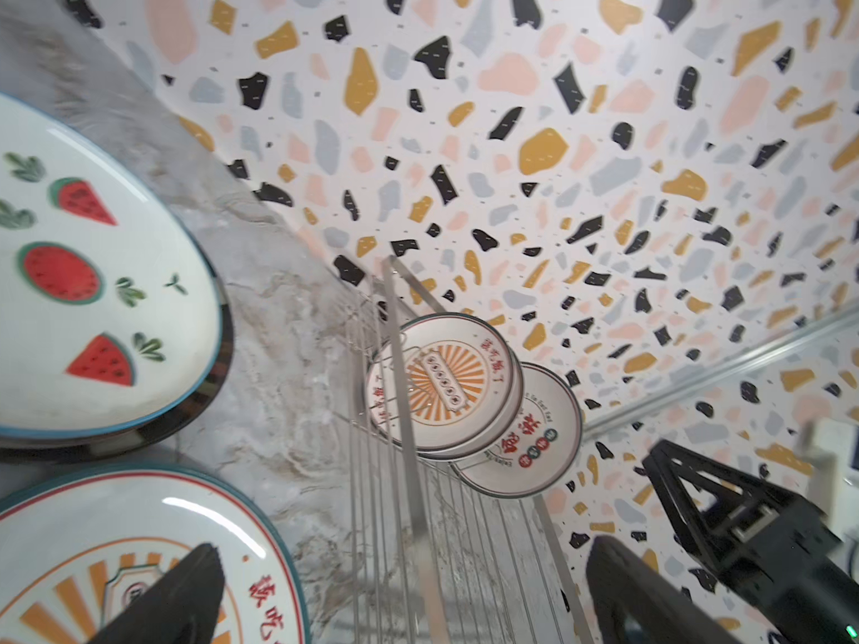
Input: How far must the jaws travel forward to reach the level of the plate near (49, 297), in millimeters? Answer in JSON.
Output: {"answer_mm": 131}
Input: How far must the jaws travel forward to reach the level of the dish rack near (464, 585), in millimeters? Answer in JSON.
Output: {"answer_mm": 217}
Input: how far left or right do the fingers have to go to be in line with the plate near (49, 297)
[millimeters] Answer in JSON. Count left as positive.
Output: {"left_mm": 194}
